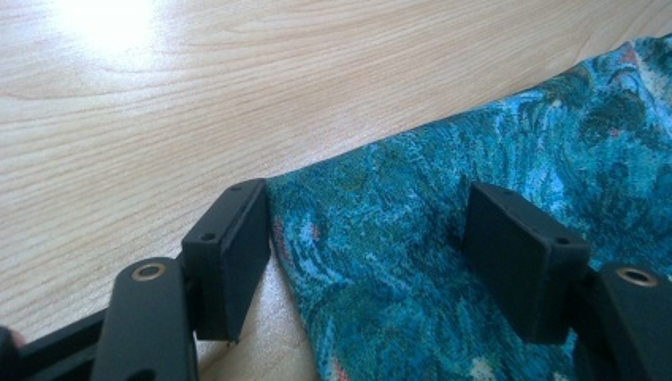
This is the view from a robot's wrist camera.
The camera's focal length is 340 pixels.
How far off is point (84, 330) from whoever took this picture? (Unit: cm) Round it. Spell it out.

six centimetres

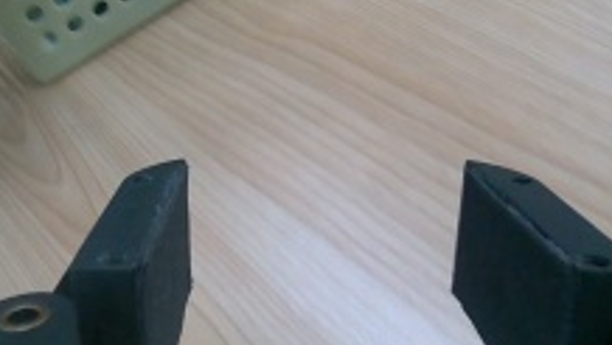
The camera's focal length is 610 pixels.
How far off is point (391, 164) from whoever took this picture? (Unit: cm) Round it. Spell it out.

twenty-three centimetres

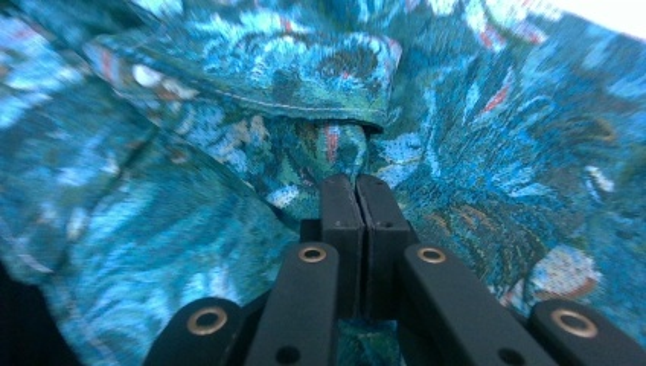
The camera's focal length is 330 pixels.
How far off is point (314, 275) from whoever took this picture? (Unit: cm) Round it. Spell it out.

seven centimetres

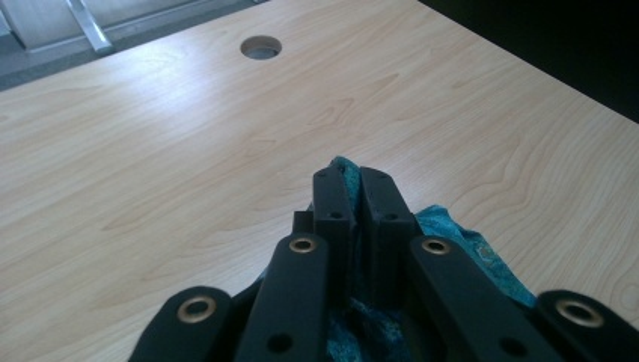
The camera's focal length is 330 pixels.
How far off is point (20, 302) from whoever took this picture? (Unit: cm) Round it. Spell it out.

twenty-two centimetres

